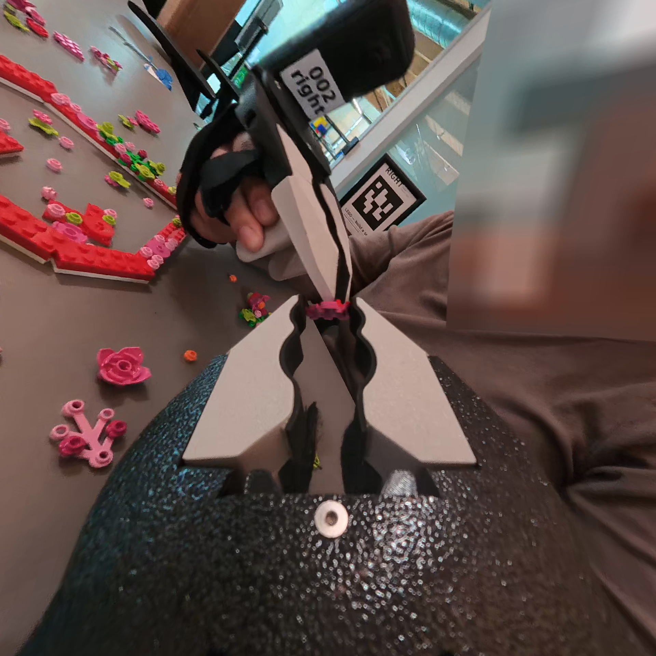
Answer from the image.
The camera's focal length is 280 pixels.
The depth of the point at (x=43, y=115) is 8 inches.
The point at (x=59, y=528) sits 4 inches from the camera.
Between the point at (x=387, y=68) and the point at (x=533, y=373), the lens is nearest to the point at (x=387, y=68).
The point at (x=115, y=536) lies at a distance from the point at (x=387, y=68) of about 10 inches.
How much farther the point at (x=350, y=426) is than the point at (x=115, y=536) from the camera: 9 inches.
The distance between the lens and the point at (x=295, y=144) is 6 inches.
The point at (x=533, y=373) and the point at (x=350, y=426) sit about 7 inches from each other.
